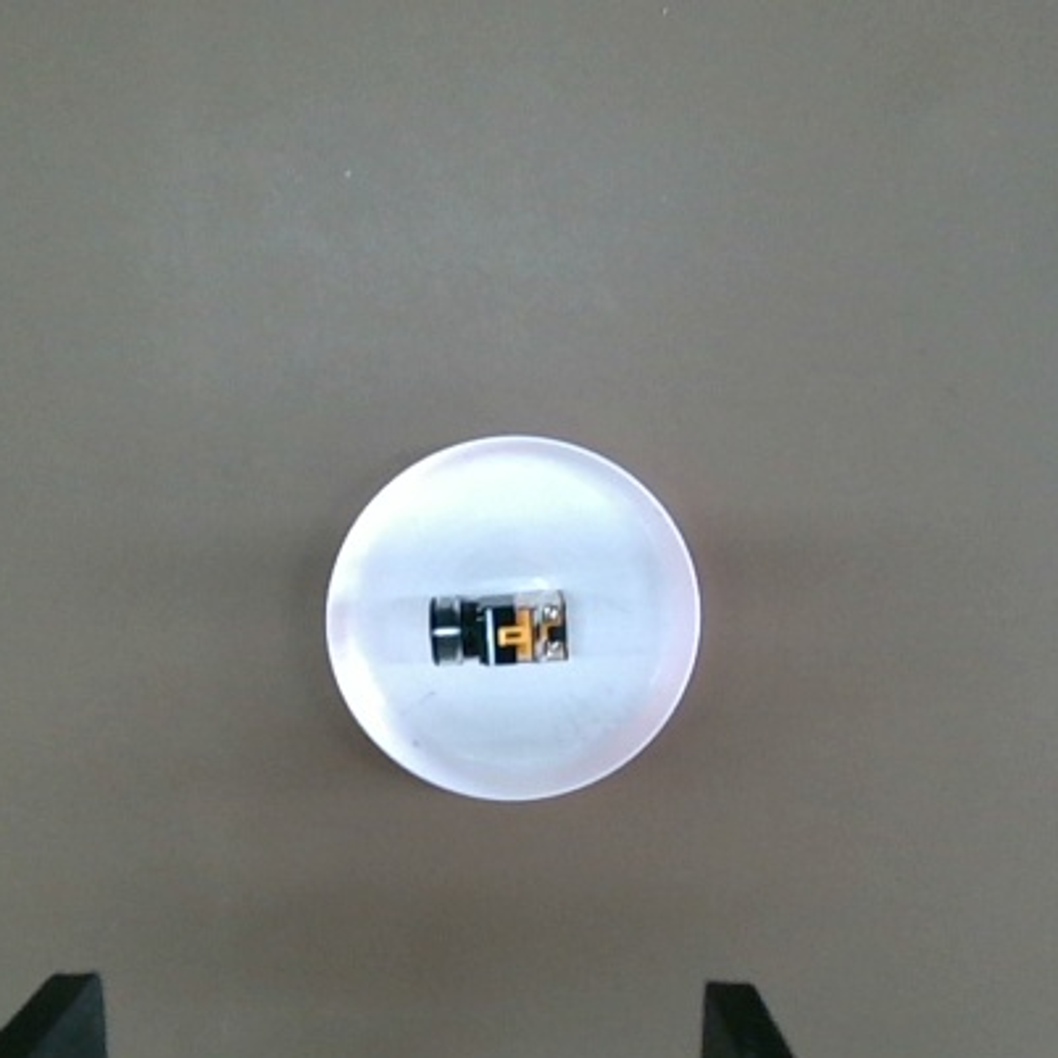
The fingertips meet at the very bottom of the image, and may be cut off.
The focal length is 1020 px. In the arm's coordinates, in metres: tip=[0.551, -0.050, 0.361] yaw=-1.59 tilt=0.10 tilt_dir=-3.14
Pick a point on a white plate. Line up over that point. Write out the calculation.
White plate: at (493, 514)
Going straight down, the gripper lands at: (448, 609)
Error right in the image: about 0.022 m
Error up in the image: about 0.044 m
Image right, in the arm's axes = (cos(yaw), sin(yaw)) = (cos(-1.59), sin(-1.59)) = (-0.019, -1.000)
Image up, in the arm's axes = (-sin(yaw), cos(yaw)) = (1.000, -0.019)
Move = error right * image right + error up * image up = 0.022 * (-0.019, -1.000) + 0.044 * (1.000, -0.019) = (0.044, -0.023) m
Goal = tip + move = (0.551, -0.050) + (0.044, -0.023) = (0.595, -0.073) m
Distance to move = sqrt(0.044^2 + (-0.023)^2) = 0.050 m
Lined up before moving (within 0.02 m)? 0.050 >= 0.02, so no
